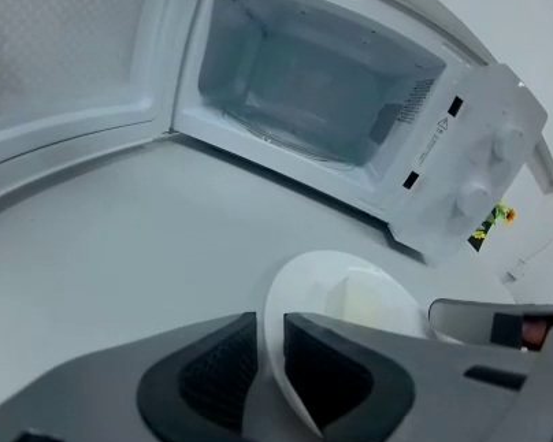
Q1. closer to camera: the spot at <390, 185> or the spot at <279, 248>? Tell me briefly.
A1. I'd say the spot at <279, 248>.

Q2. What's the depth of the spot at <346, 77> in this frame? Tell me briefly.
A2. Its depth is about 389 millimeters.

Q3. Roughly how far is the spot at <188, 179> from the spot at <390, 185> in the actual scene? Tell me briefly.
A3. Around 242 millimeters.

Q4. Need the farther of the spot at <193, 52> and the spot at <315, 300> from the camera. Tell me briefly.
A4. I think the spot at <193, 52>.

